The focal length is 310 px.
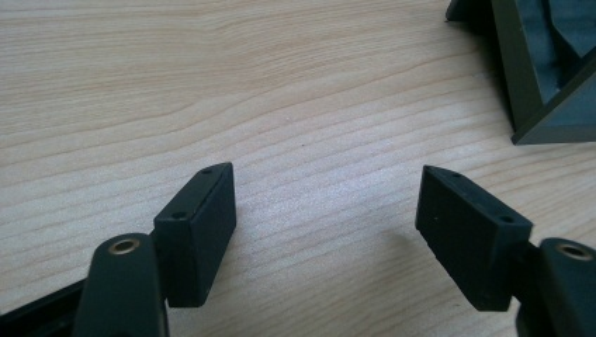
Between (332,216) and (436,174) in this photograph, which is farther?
(332,216)

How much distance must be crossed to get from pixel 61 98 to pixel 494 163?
0.19 metres

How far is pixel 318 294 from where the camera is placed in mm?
98

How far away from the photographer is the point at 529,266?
2.41 inches

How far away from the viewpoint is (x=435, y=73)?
156mm

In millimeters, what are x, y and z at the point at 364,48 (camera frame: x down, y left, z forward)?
(-64, -35, 162)

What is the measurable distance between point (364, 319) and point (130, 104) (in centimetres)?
12.4

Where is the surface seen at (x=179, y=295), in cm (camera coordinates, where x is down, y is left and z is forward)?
(2.7, 2.6, 6.5)

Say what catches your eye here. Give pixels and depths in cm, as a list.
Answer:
- basket (540,77): 12.7 cm

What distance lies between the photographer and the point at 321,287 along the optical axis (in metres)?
0.10

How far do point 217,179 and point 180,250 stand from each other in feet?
0.07

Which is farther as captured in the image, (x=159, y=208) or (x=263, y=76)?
(x=263, y=76)

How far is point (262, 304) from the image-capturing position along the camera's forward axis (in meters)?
0.10

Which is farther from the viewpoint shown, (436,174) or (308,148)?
(308,148)

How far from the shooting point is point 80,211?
0.344 ft

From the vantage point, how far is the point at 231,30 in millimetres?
160

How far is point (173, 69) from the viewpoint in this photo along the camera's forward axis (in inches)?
5.59
